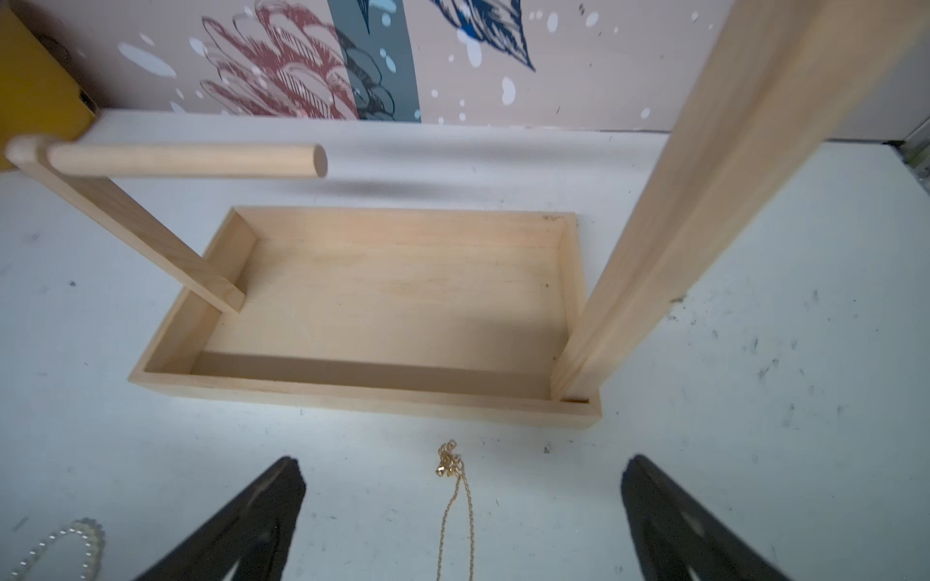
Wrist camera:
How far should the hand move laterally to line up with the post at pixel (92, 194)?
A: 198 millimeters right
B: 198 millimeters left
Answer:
B: 198 millimeters left
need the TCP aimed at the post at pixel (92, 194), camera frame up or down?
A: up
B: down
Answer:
A: up
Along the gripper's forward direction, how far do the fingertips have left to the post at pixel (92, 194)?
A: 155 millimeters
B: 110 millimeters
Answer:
B: 110 millimeters
